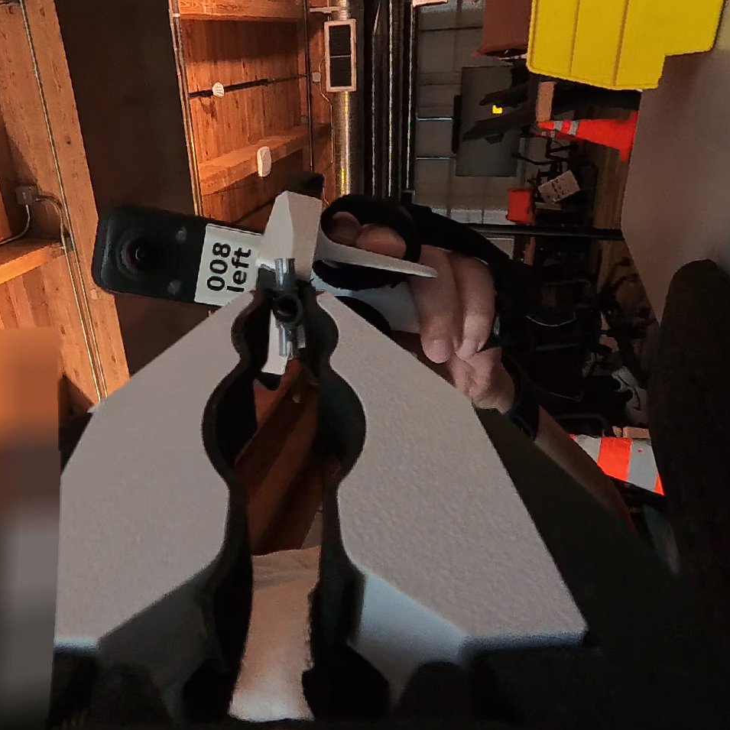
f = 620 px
Q1. What's the range from the camera to the spot at [545, 54]?
A1. 39 cm.

Q2. What distance separates the spot at [653, 568] from the camera?
A2. 8 cm.

Q3. How distant is the spot at [653, 568] from the spot at [310, 194]?
A3. 18 cm.

Q4. 210 cm — is the spot at [111, 161] closer than that to the camera?
A4. Nope.

